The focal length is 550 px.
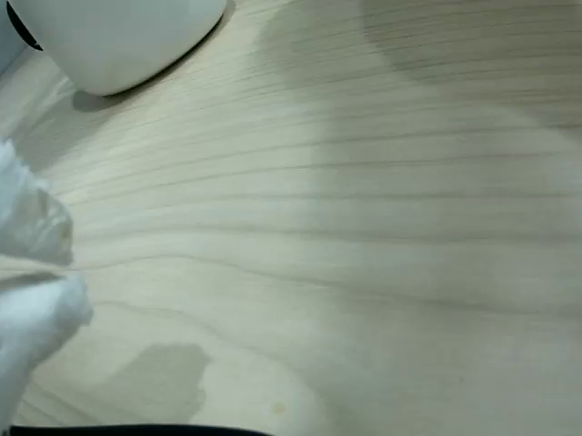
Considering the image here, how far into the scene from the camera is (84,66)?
18.1 cm

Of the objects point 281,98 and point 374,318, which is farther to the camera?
point 281,98

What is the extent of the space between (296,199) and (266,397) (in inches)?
1.75

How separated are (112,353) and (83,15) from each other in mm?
121

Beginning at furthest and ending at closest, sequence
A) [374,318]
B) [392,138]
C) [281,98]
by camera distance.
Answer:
[281,98]
[392,138]
[374,318]

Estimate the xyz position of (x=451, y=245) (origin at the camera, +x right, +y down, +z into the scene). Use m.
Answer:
(0.023, 0.003, 0.090)

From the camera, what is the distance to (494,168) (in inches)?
3.78

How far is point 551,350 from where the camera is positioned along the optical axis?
0.070m

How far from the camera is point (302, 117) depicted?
0.132 metres

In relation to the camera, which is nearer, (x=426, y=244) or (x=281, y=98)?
(x=426, y=244)

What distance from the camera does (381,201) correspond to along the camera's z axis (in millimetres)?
103

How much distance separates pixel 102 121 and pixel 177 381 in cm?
13.5

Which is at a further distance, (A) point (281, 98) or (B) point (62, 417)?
(A) point (281, 98)

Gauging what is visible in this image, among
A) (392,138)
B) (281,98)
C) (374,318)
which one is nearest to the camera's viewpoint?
(374,318)

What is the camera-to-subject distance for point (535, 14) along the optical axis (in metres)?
0.122

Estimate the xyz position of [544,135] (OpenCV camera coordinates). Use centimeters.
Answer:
(4.4, -1.9, 9.5)

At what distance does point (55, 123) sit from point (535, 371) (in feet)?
0.758

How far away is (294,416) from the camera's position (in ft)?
0.268

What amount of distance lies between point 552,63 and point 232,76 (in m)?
0.100

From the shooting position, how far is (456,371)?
7.5 centimetres

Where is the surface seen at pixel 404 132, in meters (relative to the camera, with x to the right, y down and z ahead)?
(0.019, -0.021, 0.113)

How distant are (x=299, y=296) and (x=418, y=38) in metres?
0.080

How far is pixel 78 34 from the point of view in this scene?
0.545 ft
